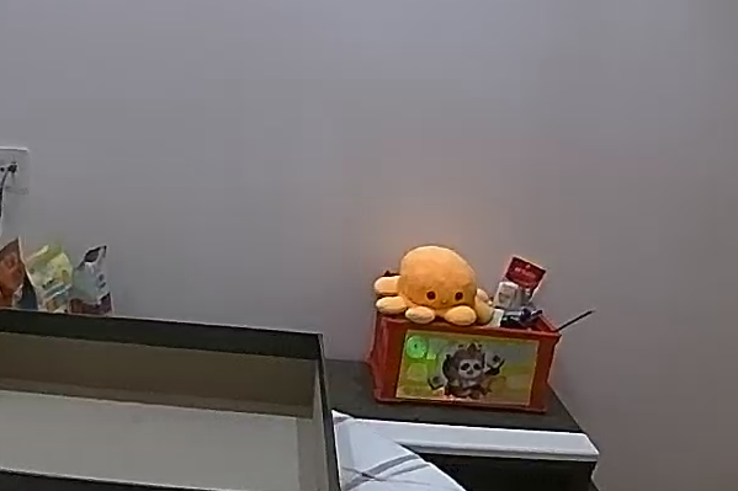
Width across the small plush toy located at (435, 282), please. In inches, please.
5.3 inches
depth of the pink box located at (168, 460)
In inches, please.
18.0 inches
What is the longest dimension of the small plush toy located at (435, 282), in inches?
7.6 inches
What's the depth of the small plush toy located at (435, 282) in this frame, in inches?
52.1 inches
